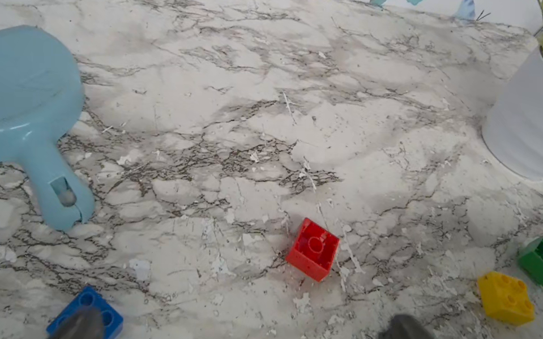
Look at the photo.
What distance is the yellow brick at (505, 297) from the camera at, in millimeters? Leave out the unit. 354
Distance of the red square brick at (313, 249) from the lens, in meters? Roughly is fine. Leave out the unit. 0.32
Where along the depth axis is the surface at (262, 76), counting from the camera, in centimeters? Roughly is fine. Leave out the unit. 43
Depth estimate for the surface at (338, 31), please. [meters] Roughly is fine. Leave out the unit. 0.54
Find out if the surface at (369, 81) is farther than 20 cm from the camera yes
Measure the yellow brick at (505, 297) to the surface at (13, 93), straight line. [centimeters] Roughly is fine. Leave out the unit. 43
